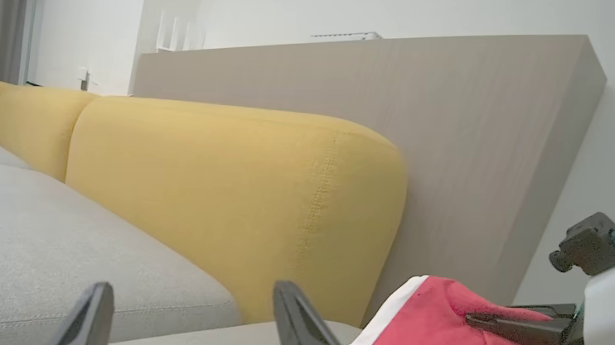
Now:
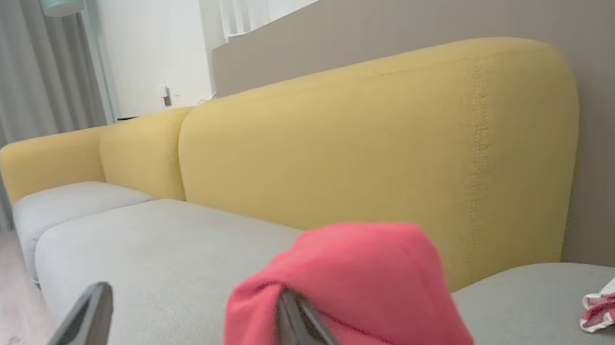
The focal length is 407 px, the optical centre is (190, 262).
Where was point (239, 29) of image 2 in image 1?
[172, 45]
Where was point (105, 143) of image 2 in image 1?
[4, 100]
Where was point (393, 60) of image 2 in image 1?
[276, 111]
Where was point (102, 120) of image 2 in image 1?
[13, 78]
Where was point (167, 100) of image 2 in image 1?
[84, 84]
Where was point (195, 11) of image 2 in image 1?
[136, 10]
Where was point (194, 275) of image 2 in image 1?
[19, 236]
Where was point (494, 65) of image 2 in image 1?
[347, 141]
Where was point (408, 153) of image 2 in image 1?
[261, 193]
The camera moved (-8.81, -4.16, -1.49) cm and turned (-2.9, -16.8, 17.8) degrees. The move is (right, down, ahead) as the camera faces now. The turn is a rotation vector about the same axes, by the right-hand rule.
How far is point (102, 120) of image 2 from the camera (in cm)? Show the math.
Match in image 1: (13, 78)
Lens distortion: small
With the camera's turn undone = (13, 78) rotated by (2.9, 16.8, -17.8) degrees = (93, 113)
Disparity in x = 93 - 102 = -9 px, too small to triangulate
Estimated depth ≈ 336.5 cm
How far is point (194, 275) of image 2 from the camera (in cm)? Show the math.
Match in image 1: (19, 236)
Lens distortion: small
With the camera's turn undone = (19, 236) rotated by (2.9, 16.8, -17.8) degrees = (143, 250)
Disparity in x = 143 - 194 = -51 px
Pixels from centre = 143 - 190 = -47 px
Depth = (focal length · move right - pixels from centre · move ahead) / disparity = (407 · (-8.81) - (-47) · (-1.49)) / (-51) = (-3585.67 - 70.03) / (-51) = -3655.7 / (-51) = 71.7 cm
